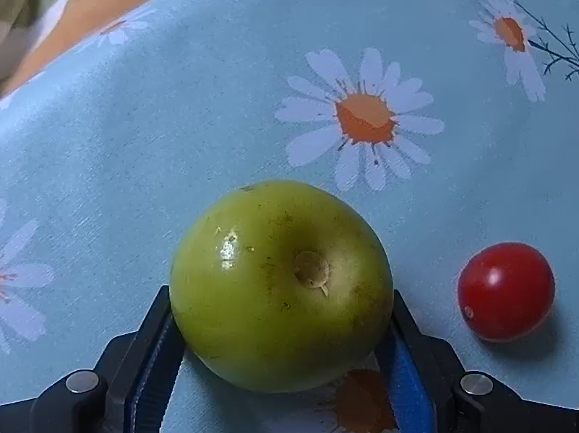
**Question:** Please report the distance between the lens and the green apple.
**Answer:** 3.4 in

**Question:** Please report the distance between the lens and the small red tomato.
**Answer:** 4.5 in

**Question:** For my lab report, what is the width of the green apple?
**Answer:** 1.9 in

